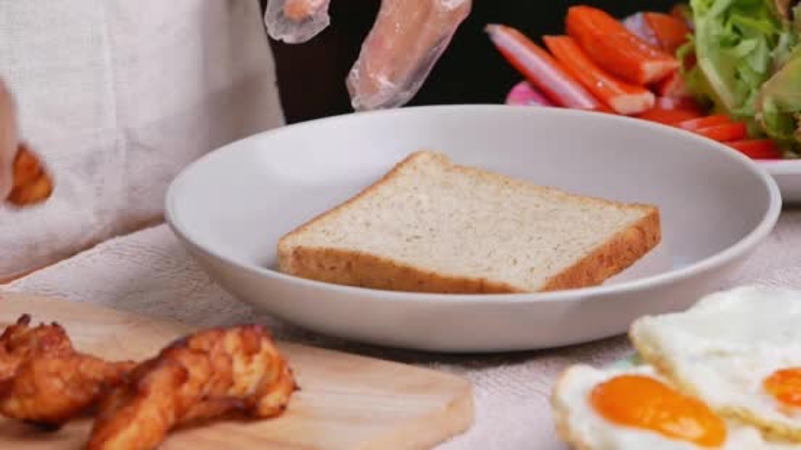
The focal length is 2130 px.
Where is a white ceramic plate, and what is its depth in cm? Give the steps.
Location: (494, 141)
Edges: (167, 219), (777, 215)
Apparent size = sqrt((777 - 167)**2 + (219 - 215)**2) = 610 px
True size ~ 22.2 cm
Distance from the camera = focal length * true size / apparent size = 2130 * 22.2 / 610 = 77.5 cm
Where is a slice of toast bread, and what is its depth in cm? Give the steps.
Location: (469, 235)
Edges: (280, 238), (660, 232)
Apparent size = sqrt((660 - 280)**2 + (238 - 232)**2) = 380 px
True size ~ 13.1 cm
Distance from the camera = focal length * true size / apparent size = 2130 * 13.1 / 380 = 73.4 cm
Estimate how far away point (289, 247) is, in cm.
72.4
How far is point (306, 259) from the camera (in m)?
0.722
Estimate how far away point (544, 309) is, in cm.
65.2
